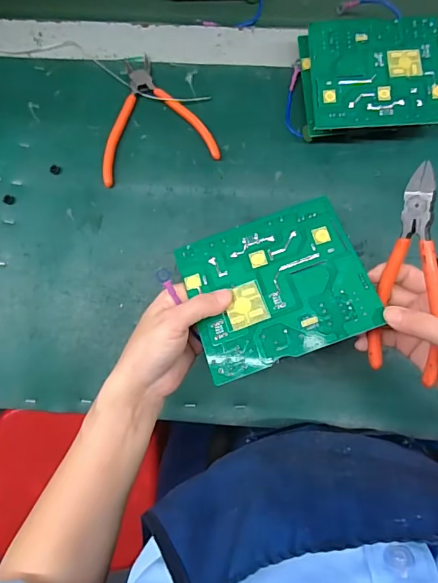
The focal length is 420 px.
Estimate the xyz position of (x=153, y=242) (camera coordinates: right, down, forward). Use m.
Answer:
(-0.070, -0.054, 0.457)

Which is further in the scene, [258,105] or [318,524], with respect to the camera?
[258,105]

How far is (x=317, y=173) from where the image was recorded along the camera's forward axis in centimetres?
45.2

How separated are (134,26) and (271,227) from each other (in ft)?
1.051

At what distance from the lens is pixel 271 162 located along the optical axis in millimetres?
452

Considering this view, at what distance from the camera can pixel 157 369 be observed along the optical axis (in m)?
0.301

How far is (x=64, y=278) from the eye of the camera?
0.458 metres

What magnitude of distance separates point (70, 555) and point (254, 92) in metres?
0.454

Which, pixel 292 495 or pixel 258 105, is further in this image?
pixel 258 105

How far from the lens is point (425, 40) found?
403mm

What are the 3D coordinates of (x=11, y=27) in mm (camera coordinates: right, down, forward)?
(-242, -309, 487)

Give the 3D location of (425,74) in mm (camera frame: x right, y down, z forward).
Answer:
(204, -215, 398)

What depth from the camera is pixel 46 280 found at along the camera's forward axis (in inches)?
18.09

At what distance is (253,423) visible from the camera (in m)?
0.434

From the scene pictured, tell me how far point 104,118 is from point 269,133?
18.4 centimetres

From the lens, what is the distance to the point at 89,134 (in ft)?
1.523

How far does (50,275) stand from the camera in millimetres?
460

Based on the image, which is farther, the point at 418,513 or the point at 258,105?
the point at 258,105

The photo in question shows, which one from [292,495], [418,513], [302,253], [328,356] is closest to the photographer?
[418,513]

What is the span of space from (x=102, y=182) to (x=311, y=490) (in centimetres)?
37.6

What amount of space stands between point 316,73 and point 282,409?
13.44 inches

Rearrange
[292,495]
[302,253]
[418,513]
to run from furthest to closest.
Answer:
1. [302,253]
2. [292,495]
3. [418,513]
